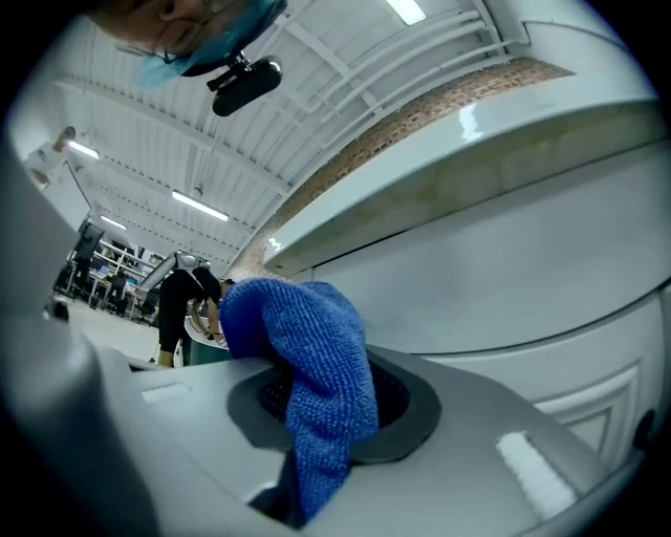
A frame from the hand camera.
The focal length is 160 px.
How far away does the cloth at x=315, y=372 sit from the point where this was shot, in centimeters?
~4.4 centimeters
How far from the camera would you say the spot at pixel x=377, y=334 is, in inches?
~4.3 inches
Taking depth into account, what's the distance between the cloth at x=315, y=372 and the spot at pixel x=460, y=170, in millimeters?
~120 millimeters
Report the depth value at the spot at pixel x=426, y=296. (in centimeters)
~9.5 centimeters
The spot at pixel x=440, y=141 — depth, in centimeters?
~6.8 centimeters
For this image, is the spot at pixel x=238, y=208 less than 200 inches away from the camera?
yes
